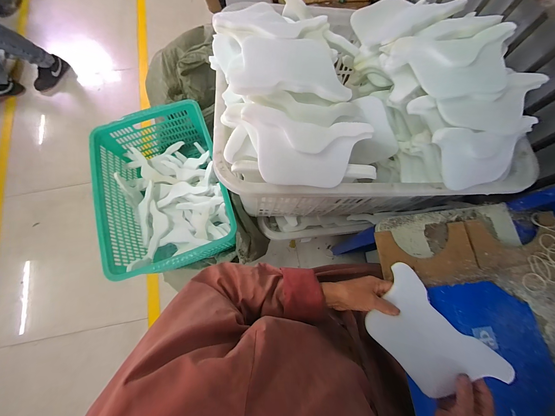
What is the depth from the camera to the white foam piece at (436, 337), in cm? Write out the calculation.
Edge pixels: (390, 266), (511, 383)
True size across the view ≈ 30.2 cm
Size in pixels = √((511 - 390)² + (383 - 266)²) = 168 px
Focal length ≈ 240 px
Depth = focal length · true size / size in pixels = 240 · 30.2 / 168 = 43.1 cm
